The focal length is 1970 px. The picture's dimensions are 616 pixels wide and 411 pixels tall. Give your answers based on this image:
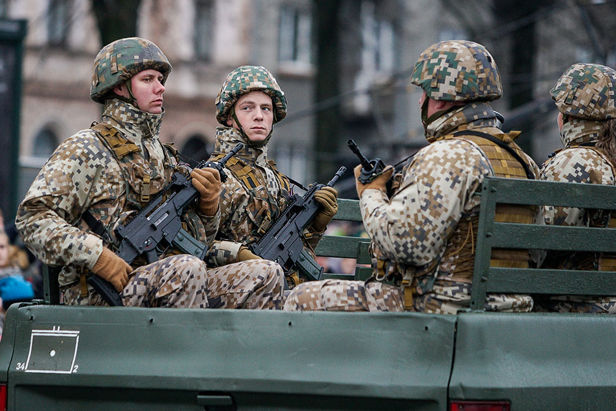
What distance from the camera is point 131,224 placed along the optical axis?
9.23 metres

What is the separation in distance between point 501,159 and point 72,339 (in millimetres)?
1930

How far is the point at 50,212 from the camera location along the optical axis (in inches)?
347

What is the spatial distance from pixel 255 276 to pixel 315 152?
23894mm

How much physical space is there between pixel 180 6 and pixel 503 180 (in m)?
45.1

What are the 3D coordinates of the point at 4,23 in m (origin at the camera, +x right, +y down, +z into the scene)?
(-3.43, -2.06, 22.20)

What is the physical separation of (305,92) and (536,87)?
2056 cm

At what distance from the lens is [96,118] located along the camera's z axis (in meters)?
52.4

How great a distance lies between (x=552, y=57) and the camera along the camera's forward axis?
3876 centimetres

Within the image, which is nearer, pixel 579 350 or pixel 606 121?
pixel 579 350

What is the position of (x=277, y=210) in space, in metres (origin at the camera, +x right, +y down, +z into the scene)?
(-0.17, 0.03, 11.26)

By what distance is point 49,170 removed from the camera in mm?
9006

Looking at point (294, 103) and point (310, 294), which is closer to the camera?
point (310, 294)

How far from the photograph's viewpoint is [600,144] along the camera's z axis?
9.48 m

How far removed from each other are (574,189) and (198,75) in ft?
158

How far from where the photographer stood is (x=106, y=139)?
9.54 meters

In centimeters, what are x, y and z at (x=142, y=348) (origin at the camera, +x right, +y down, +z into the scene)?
(-64, 55, 762)

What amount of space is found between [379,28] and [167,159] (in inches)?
1818

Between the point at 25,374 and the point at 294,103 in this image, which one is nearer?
the point at 25,374

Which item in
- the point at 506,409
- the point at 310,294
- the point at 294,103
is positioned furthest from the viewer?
the point at 294,103

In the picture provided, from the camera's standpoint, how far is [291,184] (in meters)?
12.0

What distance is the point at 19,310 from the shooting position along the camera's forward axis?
808 centimetres

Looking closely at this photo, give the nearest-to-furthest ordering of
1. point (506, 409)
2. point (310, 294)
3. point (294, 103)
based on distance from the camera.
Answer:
point (506, 409), point (310, 294), point (294, 103)
